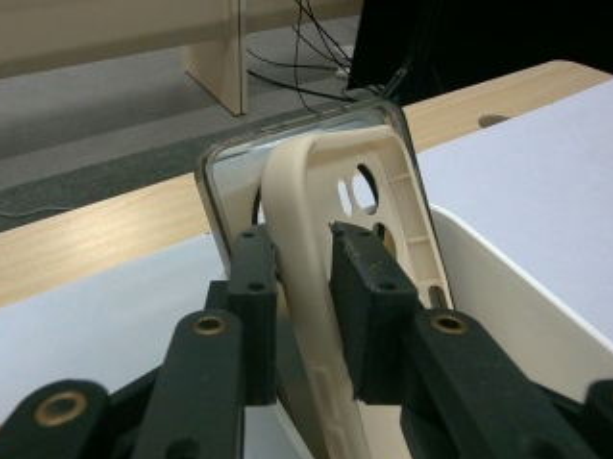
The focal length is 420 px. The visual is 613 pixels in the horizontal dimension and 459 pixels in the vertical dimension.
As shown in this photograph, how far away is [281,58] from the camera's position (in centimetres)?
217.9

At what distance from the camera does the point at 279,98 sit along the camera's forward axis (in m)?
1.869

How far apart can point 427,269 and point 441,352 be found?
0.328 ft

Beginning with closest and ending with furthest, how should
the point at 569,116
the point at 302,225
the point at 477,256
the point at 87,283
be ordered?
the point at 302,225 → the point at 477,256 → the point at 87,283 → the point at 569,116

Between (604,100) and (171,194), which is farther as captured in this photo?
(604,100)

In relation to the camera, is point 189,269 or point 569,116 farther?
point 569,116

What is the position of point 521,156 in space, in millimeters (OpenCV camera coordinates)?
(188, -64, 385)

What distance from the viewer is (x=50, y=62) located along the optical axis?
1251 millimetres

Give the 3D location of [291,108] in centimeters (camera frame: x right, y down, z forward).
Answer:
(-7.0, -52.4, 180.7)

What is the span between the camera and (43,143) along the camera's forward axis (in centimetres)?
153.5

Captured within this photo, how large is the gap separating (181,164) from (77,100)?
743 mm

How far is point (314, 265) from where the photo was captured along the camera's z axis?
96 millimetres

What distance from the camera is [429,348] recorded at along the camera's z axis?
0.066 m

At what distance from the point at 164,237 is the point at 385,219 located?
0.199 m

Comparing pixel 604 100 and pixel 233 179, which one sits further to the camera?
pixel 604 100

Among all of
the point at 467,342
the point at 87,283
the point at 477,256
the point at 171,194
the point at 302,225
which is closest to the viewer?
the point at 467,342

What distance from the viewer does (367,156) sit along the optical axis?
0.470ft

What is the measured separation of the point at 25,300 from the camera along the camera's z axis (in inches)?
9.13

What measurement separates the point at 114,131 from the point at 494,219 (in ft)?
5.397

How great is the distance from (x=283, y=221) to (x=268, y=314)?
2.8 centimetres

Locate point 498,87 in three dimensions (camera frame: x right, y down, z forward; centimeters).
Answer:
(23.7, -17.7, 54.0)

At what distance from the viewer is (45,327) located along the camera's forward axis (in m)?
0.219

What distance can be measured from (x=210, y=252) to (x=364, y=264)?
19.6cm
